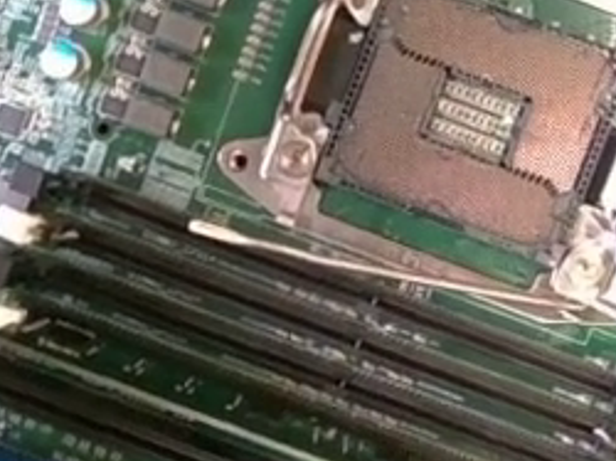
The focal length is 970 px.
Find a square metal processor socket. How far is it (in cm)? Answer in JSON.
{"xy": [466, 102], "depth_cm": 22.2}
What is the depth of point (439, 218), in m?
0.223
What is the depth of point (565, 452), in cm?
22.1
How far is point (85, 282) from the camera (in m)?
0.223
